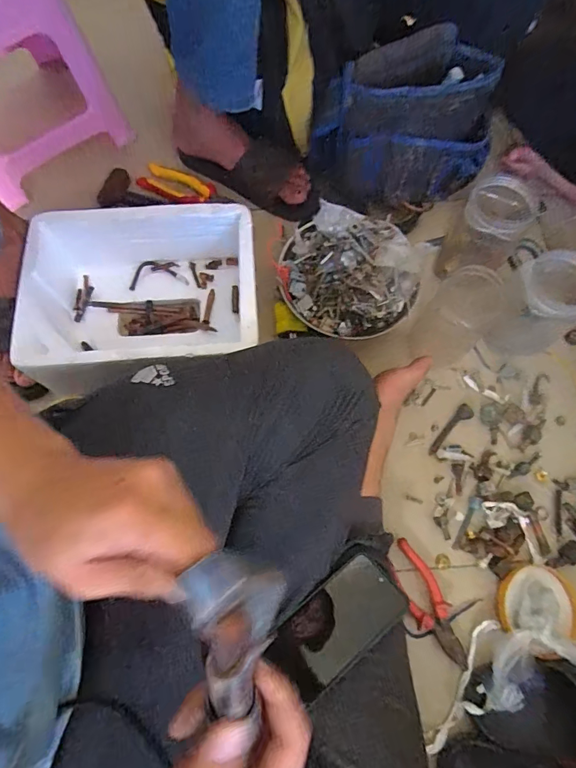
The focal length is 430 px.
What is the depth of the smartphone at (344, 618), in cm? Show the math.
Opposite edges: (280, 671), (389, 570)
Actual span across the line of sight ≈ 15.3 cm
Span in pixels = √((389 - 280)² + (671 - 570)²) = 149 px
Distance from the camera = focal length · actual span / span in pixels = 430 · 15.3 / 149 = 44.2 cm
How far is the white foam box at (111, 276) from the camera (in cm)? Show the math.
Opposite edges: (15, 301), (257, 301)
Actual span across the line of sight ≈ 34.6 cm
Span in pixels = 257 - 15 = 242 px
Distance from the camera = focal length · actual span / span in pixels = 430 · 34.6 / 242 = 61.5 cm
